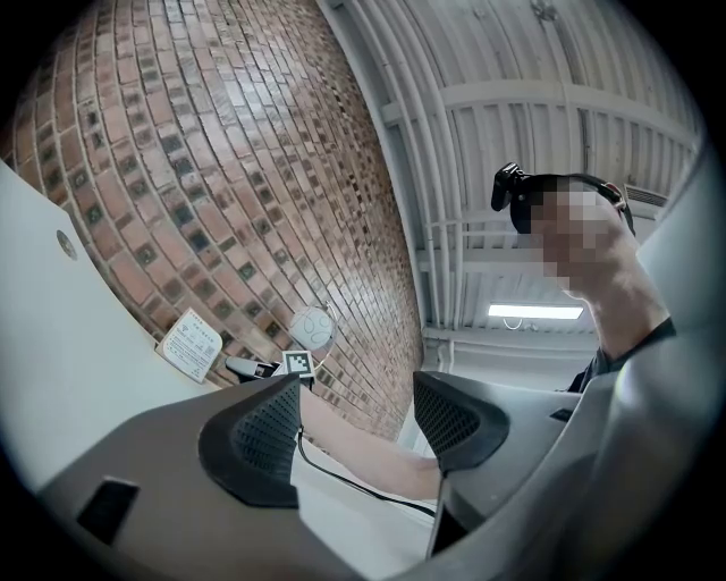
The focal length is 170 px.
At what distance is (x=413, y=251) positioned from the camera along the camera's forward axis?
1.802 metres

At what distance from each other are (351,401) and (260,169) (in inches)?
48.38

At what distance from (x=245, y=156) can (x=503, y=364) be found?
12.211 feet

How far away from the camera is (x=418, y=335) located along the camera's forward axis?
2.394 meters

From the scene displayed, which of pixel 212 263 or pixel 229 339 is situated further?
pixel 229 339

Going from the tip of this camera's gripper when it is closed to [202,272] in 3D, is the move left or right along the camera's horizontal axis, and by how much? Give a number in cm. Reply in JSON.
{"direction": "left", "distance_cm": 40.4}

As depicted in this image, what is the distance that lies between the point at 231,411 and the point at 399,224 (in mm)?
1648

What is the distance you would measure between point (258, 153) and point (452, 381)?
693 millimetres

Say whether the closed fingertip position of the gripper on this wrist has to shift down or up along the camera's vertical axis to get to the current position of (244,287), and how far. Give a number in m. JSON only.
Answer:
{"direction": "up", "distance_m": 0.053}

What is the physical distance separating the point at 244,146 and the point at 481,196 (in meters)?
2.083

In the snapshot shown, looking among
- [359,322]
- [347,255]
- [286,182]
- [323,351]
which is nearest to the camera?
[286,182]

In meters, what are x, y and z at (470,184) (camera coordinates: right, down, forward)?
(1.160, -1.098, 1.476)

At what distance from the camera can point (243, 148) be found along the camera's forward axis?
0.370 meters

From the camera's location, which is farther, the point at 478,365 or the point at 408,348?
the point at 478,365

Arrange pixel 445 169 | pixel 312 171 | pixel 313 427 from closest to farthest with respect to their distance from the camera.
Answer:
1. pixel 313 427
2. pixel 312 171
3. pixel 445 169

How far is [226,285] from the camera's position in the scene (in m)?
0.394

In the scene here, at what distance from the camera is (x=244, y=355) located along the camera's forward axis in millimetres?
436

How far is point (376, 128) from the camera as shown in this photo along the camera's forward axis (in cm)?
105.3

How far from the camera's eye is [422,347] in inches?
110.81

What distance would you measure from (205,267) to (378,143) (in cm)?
142.8

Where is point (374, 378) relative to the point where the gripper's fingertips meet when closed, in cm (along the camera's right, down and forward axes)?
(10.0, 64.8, 111.6)

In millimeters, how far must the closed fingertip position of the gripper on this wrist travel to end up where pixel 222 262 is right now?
479

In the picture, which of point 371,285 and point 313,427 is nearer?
point 313,427

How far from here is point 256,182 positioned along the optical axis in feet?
1.419

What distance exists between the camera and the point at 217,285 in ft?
1.221

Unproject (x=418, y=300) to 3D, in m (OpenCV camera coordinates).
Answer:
(0.741, 0.163, 2.156)

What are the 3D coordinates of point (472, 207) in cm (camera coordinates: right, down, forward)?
(124.9, -90.3, 161.8)
